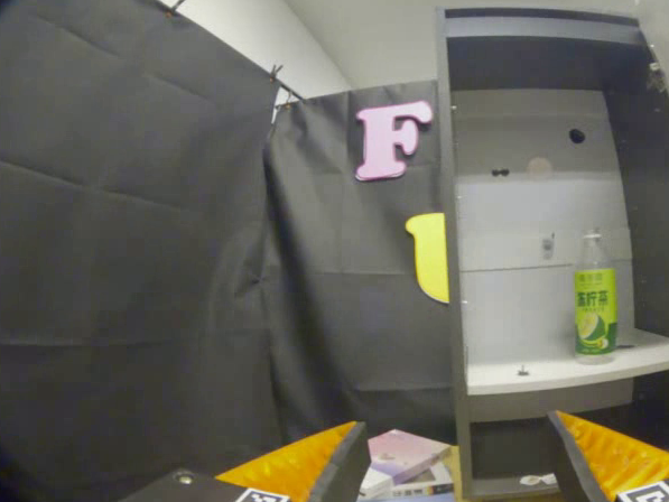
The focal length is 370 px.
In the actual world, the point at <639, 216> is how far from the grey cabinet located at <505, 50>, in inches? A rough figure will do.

18 in.

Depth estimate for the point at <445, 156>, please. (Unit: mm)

421 mm.

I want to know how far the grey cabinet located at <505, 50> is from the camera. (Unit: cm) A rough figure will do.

50 cm.

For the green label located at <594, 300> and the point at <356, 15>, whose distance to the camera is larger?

The point at <356, 15>.

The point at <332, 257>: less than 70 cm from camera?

No.

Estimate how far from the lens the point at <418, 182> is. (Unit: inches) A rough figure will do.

45 in.

